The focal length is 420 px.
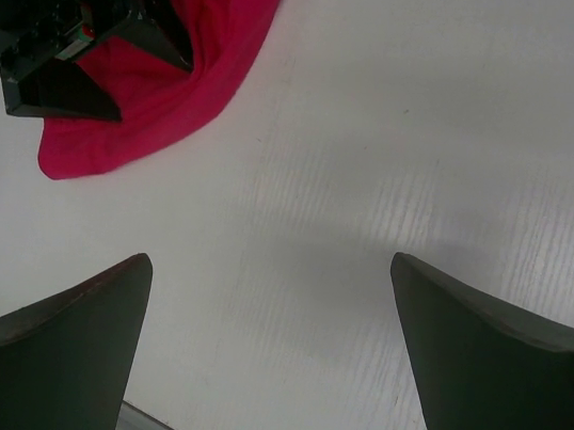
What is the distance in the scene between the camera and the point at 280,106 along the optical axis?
0.282 meters

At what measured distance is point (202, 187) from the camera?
0.302 meters

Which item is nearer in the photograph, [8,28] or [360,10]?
[8,28]

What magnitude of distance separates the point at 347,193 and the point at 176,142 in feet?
0.452

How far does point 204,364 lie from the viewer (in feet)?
0.970

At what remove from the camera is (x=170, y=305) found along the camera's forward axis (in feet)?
1.012

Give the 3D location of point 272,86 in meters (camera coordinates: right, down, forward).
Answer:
(-0.010, -0.087, 0.285)

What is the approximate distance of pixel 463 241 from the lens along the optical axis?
23.7 cm

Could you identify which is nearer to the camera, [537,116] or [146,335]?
[537,116]

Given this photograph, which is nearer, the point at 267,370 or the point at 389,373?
the point at 389,373

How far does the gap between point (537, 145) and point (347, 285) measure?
130mm

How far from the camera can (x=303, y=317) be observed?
26.9 centimetres

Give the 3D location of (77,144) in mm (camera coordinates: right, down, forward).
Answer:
(-173, -58, 336)

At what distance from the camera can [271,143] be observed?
0.283 meters

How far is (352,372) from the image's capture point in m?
0.256

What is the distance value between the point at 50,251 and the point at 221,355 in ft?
0.626

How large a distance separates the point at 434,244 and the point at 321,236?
0.222 ft

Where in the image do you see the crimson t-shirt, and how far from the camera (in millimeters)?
(163,106), 305 millimeters
